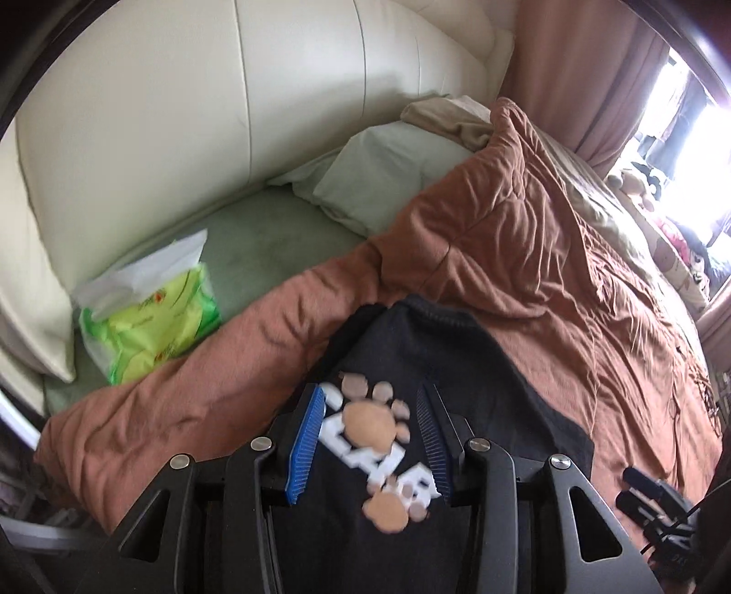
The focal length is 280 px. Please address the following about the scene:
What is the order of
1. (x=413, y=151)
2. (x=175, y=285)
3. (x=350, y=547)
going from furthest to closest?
(x=413, y=151) > (x=175, y=285) > (x=350, y=547)

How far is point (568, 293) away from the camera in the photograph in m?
0.397

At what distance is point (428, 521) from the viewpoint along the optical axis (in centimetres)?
15.1

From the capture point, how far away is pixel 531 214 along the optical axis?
337mm

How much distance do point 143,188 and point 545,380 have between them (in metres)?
0.489

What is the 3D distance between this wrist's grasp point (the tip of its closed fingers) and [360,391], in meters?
0.069

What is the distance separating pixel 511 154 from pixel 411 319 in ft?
0.961

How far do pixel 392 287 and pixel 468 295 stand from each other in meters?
0.089

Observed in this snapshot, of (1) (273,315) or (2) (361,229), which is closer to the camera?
(1) (273,315)

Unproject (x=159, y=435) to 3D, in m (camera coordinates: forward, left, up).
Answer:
(0.152, 0.151, -0.087)

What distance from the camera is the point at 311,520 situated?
0.136 meters

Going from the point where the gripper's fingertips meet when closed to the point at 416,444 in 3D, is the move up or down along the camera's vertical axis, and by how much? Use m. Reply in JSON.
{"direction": "down", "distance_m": 0.057}

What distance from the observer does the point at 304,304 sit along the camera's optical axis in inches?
9.97

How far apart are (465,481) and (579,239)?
527mm

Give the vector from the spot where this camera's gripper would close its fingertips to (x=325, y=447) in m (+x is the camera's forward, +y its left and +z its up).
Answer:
(0.037, 0.026, -0.049)

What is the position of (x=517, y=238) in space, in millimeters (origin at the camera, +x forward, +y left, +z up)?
(326, -200, 103)

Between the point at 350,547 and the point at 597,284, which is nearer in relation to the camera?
the point at 350,547

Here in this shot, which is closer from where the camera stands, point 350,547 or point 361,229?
point 350,547

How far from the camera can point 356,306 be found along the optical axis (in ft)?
0.907

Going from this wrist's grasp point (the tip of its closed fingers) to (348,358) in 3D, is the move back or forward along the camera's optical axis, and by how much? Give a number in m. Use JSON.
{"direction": "forward", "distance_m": 0.080}

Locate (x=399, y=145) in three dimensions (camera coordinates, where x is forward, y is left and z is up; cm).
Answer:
(33.6, -4.6, 23.6)

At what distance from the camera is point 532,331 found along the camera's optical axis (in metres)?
0.329

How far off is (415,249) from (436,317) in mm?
88

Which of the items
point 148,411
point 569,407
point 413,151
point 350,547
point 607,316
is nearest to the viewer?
point 350,547

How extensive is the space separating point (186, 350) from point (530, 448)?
1.014 ft

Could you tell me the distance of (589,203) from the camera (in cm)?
62.0

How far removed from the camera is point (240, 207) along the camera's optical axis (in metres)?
0.341
